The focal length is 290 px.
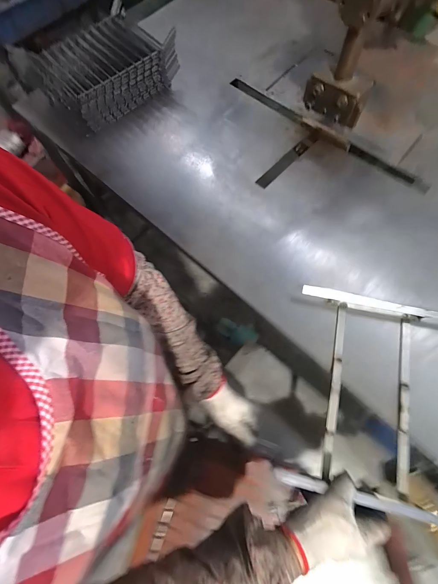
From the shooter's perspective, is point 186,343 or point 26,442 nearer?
point 26,442

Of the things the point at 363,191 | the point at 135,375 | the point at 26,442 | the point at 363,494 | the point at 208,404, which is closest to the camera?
the point at 26,442

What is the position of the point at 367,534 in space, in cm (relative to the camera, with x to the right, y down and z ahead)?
(16.9, 27.6, 33.2)

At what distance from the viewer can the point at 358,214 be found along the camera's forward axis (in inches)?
21.53

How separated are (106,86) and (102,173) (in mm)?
177

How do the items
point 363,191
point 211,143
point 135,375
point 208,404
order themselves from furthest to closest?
point 211,143, point 363,191, point 208,404, point 135,375

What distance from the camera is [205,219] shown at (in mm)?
565

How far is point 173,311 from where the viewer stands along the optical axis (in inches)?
16.67

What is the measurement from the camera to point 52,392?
0.19m

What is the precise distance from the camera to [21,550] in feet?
0.54

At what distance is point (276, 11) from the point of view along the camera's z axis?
32.05 inches

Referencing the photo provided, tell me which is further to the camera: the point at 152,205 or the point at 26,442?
the point at 152,205

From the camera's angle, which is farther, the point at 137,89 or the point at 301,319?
the point at 137,89

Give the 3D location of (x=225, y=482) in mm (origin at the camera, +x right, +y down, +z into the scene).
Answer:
(11, 330, 504)

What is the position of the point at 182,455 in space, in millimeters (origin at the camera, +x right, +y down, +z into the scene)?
(-65, 293, 523)

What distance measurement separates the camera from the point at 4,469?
167 mm

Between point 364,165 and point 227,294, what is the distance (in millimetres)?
856

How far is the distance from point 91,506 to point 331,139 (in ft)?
2.34

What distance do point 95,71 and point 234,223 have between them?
0.46 metres

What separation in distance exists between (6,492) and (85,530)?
0.230 ft

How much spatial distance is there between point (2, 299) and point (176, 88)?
728mm

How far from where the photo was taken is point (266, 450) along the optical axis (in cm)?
53.0

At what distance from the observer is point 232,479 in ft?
1.65
